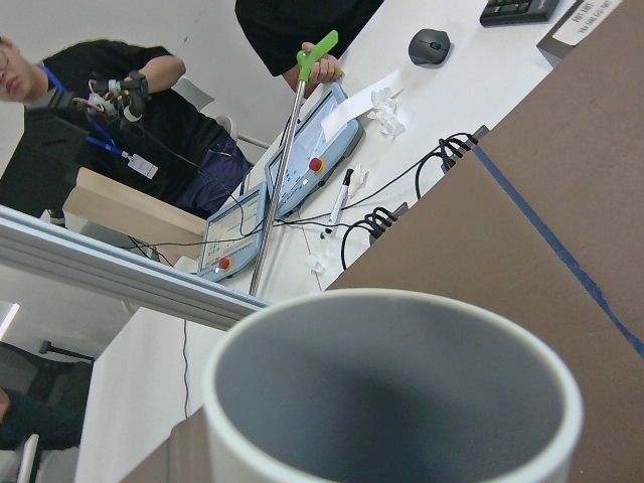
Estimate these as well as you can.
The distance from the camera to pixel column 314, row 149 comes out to 1067 mm.
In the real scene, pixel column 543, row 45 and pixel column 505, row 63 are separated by 138 mm, point to point.
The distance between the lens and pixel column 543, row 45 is 628 mm.
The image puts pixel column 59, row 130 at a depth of 1086 mm.
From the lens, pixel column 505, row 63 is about 764 mm away.
